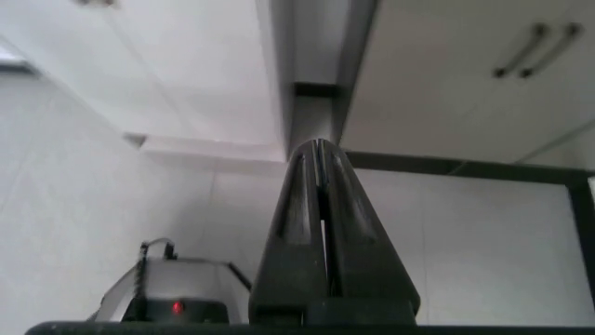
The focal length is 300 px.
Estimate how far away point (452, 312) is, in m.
1.04
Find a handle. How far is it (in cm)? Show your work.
Position in the image: (540, 31)
Endpoints: (499, 77), (545, 25)
Size in the image = √((545 - 499)² + (77 - 25)²) = 69 px
True size ≈ 13.1 cm
Depth = focal length · true size / size in the image = 300 · 13.1 / 69 = 57.0 cm
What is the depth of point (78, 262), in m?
1.06
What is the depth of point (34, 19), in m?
0.54
